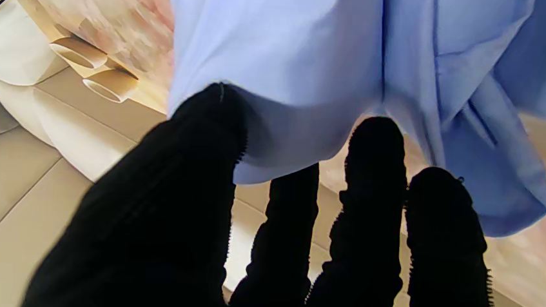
In this image, the depth of the surface at (265, 141) is roughly 125 mm.
The additional distance from the camera to the surface at (293, 160), beyond the surface at (468, 278), is 25 mm.
The photo places the surface at (6, 111) at a depth of 575 mm.
Relative to the camera, the surface at (305, 77) sits at a depth of 115 mm.
The camera is separated from the surface at (53, 166) by 472 mm.
The vector from the surface at (6, 111) to the surface at (337, 125) has a length of 673 mm.
The surface at (293, 160) and the surface at (468, 278) sit about 62 mm from each other.
